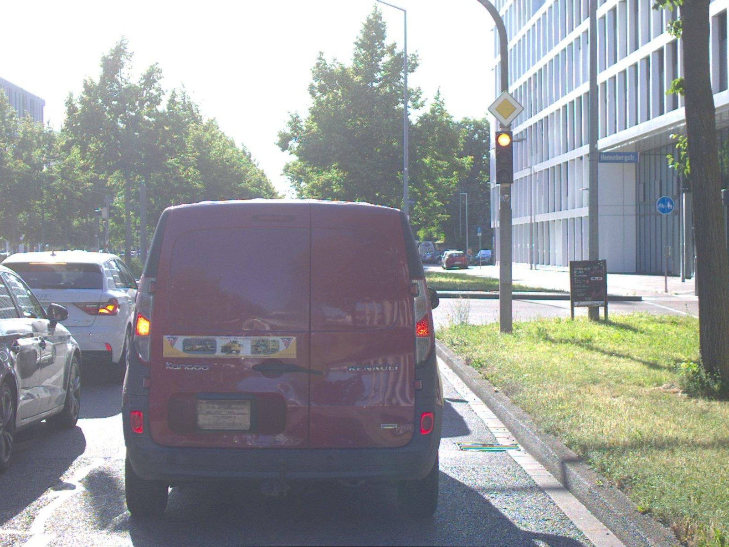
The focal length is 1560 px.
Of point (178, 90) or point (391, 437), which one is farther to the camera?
point (178, 90)

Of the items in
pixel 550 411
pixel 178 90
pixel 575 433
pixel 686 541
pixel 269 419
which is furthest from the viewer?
pixel 178 90

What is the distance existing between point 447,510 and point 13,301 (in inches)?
157

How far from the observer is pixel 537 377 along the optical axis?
54.0 ft

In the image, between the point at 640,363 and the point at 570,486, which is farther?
the point at 640,363

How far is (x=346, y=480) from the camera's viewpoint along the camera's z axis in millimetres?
8189

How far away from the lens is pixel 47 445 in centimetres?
1191

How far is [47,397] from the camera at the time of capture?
36.9 ft

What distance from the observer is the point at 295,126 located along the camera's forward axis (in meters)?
70.2

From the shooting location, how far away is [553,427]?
1217 cm

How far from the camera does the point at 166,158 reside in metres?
69.3

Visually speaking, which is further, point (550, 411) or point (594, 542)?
point (550, 411)

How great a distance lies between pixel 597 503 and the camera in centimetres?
937

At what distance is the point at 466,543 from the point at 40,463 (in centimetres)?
395

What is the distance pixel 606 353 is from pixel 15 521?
12.3 m

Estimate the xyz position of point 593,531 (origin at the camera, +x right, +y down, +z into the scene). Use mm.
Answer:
(1259, 1408, 8610)

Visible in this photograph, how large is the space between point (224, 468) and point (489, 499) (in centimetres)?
216

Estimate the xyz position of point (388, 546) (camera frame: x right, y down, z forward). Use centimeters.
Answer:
(13, 140, 808)

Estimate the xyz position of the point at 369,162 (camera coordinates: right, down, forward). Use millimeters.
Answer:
(221, -4674, 66306)

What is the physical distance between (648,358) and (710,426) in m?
7.42

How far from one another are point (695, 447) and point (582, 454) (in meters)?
0.77

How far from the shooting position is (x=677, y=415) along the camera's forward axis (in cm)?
1278

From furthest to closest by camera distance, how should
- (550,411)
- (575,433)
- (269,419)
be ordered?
1. (550,411)
2. (575,433)
3. (269,419)
